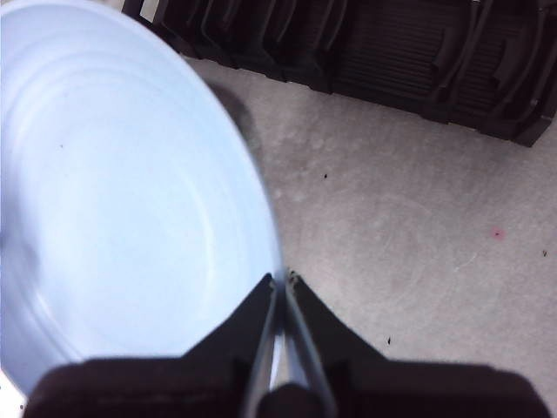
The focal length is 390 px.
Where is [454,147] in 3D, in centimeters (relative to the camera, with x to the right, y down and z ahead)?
(15.1, -5.4, 35.2)

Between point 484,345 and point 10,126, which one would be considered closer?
point 10,126

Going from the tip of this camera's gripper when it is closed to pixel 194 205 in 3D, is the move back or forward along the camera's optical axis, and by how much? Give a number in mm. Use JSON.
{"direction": "forward", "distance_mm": 50}

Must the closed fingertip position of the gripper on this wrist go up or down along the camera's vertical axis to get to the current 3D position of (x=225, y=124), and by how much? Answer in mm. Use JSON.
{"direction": "up", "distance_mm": 59}

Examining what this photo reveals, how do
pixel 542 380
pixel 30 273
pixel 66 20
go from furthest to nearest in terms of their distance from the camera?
pixel 542 380
pixel 30 273
pixel 66 20

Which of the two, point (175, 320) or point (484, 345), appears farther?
point (484, 345)

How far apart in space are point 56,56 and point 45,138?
0.046 meters

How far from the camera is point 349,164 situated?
38.7 centimetres

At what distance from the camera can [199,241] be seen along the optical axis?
0.612 ft

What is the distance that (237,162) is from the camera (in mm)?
163

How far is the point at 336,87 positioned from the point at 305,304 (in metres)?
0.315

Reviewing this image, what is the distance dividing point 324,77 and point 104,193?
239 mm

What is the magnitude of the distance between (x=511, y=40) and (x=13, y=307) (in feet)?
1.350

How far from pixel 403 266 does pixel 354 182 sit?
0.302 feet

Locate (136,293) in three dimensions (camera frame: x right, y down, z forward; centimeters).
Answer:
(-7.8, 4.5, 20.6)

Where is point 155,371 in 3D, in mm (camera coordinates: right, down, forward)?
(-18, 23, 56)

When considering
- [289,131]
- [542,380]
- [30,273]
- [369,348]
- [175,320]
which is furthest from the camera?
[289,131]

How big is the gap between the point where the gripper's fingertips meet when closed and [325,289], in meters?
0.265

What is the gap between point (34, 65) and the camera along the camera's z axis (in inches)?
7.52

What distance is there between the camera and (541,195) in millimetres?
325

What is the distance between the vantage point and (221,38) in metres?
0.402

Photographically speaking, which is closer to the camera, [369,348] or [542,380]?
[369,348]

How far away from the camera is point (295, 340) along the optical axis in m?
0.102

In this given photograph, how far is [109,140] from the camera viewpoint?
195 millimetres

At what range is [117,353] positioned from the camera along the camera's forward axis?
0.214 m

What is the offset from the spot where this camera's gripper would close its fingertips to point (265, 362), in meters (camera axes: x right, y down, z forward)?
(-0.005, 0.012, -0.037)

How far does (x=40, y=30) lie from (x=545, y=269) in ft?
1.235
